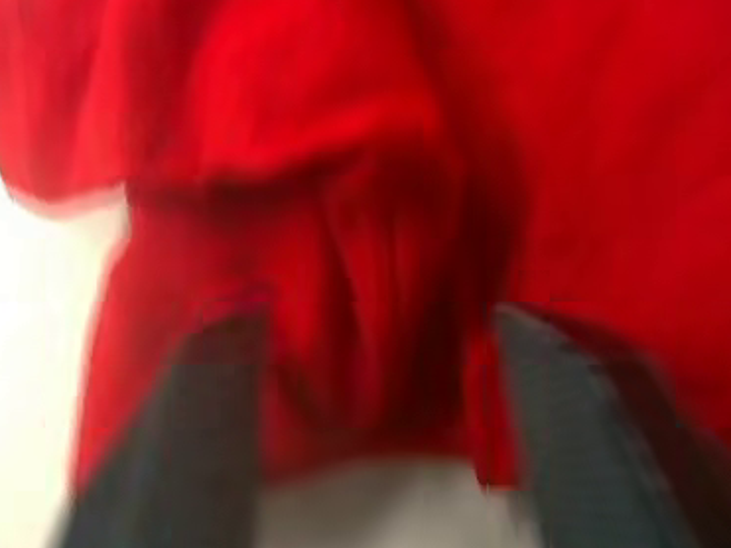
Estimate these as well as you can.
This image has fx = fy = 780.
What distance separates point (176,371) from the camera? Answer in centimeters.
7.8
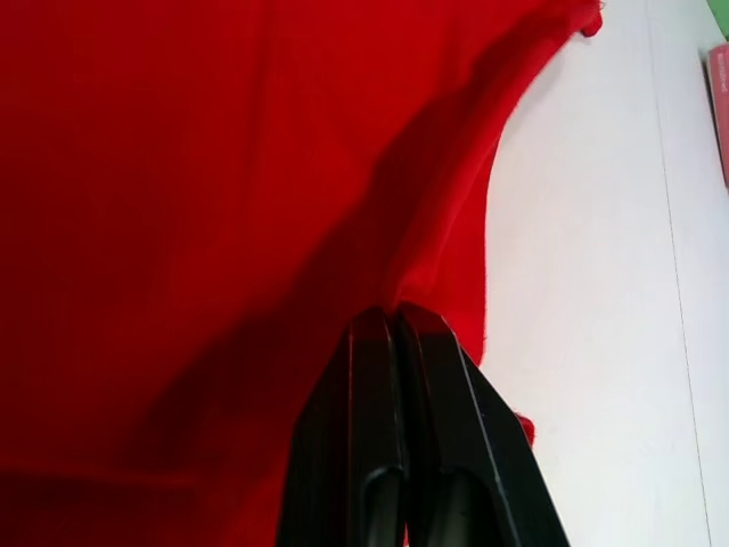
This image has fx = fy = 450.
What distance separates point (231,185) from the camera? Answer in centimeters.
10.7
